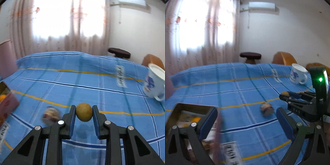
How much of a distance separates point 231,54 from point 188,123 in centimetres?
207.7

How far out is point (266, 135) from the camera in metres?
0.155

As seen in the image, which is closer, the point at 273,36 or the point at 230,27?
the point at 230,27

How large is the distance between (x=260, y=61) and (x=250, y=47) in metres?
0.544

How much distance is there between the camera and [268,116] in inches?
8.20

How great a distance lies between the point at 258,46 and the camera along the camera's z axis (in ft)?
7.487

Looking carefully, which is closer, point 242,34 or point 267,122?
point 267,122

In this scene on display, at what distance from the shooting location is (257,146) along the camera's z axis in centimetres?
13.0

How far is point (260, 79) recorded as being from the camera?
0.392 m

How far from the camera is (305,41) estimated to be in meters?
1.762

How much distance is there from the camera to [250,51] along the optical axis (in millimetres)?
2417

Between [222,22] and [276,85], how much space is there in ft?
5.877

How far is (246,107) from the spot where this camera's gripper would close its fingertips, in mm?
109

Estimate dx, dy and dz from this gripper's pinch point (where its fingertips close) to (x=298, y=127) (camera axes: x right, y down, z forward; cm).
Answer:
(5.7, 0.5, -6.9)

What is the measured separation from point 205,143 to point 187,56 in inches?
46.30

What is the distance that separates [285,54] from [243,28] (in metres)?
1.653

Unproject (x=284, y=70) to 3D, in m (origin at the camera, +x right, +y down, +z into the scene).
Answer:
(0.242, -0.077, 0.457)

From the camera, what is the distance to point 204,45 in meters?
1.074

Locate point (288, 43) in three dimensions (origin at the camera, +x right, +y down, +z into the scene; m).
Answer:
(1.282, -1.251, 1.989)

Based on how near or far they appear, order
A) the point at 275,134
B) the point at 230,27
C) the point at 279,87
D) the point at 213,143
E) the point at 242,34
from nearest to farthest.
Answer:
1. the point at 213,143
2. the point at 275,134
3. the point at 279,87
4. the point at 230,27
5. the point at 242,34

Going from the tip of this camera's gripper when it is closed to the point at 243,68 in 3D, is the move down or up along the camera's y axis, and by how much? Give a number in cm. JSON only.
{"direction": "up", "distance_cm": 11.6}

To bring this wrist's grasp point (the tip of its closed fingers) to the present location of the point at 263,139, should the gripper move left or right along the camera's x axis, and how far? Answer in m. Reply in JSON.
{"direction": "right", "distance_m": 0.042}

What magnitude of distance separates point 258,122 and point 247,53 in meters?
2.234

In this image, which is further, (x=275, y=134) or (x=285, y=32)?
(x=285, y=32)

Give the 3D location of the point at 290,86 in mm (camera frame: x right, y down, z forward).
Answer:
(230, 19, 366)

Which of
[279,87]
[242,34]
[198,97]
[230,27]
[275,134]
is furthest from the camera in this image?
[242,34]

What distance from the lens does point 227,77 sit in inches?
14.39
